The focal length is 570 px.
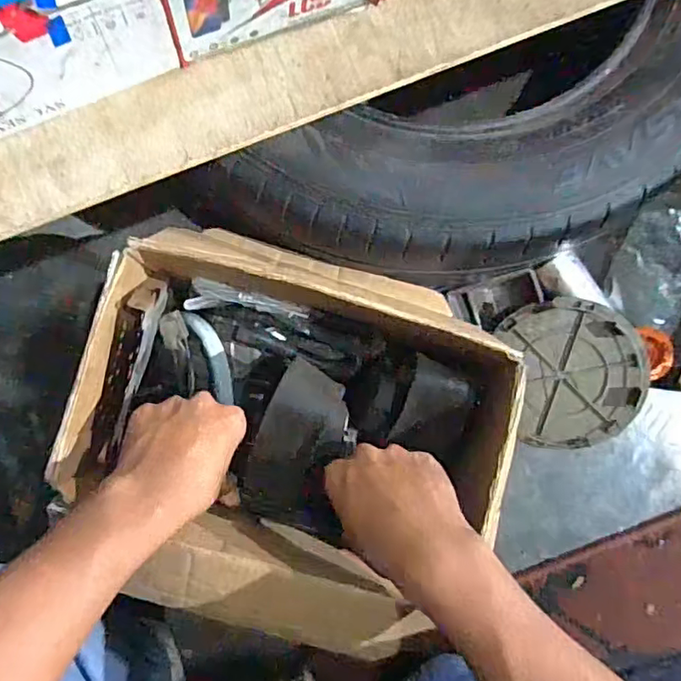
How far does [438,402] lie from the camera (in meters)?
0.448

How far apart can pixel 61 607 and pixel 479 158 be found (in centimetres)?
42.9

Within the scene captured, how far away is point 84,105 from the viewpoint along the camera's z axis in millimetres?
423

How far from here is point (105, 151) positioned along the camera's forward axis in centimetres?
42.2

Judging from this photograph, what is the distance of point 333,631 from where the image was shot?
44.5 centimetres

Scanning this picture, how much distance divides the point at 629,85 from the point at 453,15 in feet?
0.544

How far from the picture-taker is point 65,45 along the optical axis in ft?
1.186

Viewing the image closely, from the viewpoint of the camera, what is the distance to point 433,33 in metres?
0.458

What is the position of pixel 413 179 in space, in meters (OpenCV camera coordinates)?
(0.057, -0.130, 0.460)

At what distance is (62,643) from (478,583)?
0.764ft

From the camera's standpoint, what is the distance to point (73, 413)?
40.1cm

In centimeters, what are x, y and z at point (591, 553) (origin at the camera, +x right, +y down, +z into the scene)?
(27.3, 23.3, 65.7)

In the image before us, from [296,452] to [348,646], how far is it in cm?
15.1

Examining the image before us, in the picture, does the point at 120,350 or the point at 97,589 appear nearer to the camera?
the point at 97,589

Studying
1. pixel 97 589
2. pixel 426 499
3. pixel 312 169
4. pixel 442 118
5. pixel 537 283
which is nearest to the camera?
pixel 97 589

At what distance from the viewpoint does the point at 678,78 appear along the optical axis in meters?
0.492

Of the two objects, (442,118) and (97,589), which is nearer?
(97,589)

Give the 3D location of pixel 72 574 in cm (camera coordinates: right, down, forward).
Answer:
(-14.8, 12.8, 30.5)

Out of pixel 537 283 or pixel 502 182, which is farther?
pixel 537 283

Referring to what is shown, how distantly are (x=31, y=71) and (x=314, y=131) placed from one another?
20.9 centimetres

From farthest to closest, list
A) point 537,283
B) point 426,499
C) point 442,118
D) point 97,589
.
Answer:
point 537,283
point 442,118
point 426,499
point 97,589

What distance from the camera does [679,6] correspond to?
0.512m

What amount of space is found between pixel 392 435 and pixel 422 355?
6.8cm
